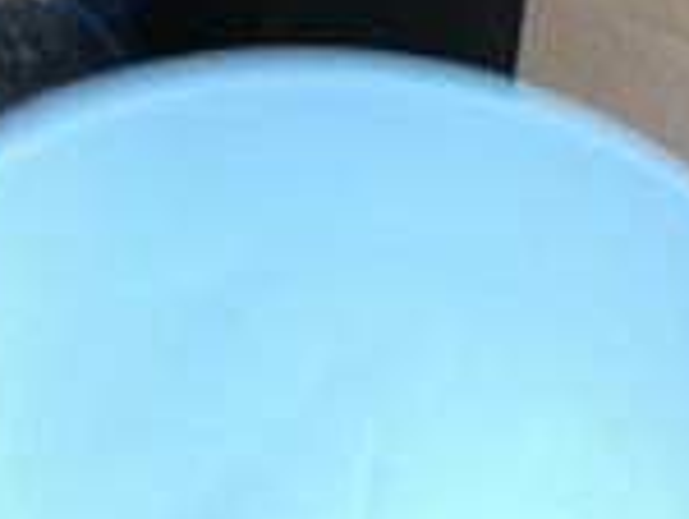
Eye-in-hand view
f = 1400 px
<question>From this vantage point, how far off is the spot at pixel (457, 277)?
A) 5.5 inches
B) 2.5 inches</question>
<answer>A) 5.5 inches</answer>
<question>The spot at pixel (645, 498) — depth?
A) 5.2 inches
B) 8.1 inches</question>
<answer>A) 5.2 inches</answer>
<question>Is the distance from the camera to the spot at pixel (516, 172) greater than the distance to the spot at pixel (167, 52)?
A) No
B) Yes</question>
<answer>A) No</answer>
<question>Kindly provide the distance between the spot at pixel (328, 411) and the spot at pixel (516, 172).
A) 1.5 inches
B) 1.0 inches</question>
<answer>A) 1.5 inches</answer>
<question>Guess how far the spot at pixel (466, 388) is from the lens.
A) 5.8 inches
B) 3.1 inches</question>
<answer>A) 5.8 inches</answer>
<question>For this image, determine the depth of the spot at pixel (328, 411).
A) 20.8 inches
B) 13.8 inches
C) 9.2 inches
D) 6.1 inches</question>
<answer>D) 6.1 inches</answer>
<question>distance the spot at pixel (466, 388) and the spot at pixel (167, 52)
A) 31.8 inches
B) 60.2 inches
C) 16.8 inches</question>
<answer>C) 16.8 inches</answer>
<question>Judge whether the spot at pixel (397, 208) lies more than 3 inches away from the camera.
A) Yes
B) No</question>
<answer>A) Yes</answer>
